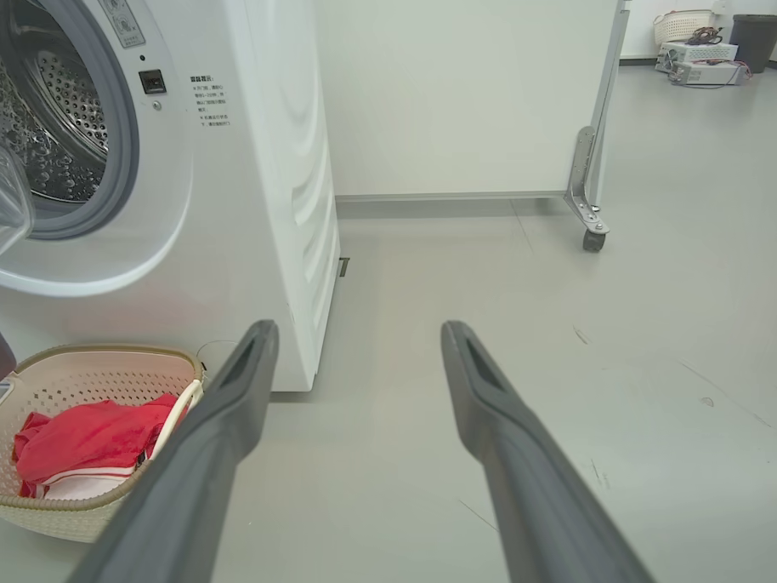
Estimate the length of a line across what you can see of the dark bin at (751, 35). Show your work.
Physical size ~ 26.4 cm
Edge pixels: (732, 26), (775, 47)
Size in pixels = sqrt((775 - 732)**2 + (47 - 26)**2) = 48 px
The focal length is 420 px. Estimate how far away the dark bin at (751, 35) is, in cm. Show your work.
Depth = focal length * physical size / size in pixels = 420 * 26.4 / 48 = 231.0 cm
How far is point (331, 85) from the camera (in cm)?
94.8
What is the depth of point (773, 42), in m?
2.16
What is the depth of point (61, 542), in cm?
52.6
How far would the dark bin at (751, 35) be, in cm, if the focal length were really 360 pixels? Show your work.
Depth = focal length * physical size / size in pixels = 360 * 26.4 / 48 = 198.0 cm
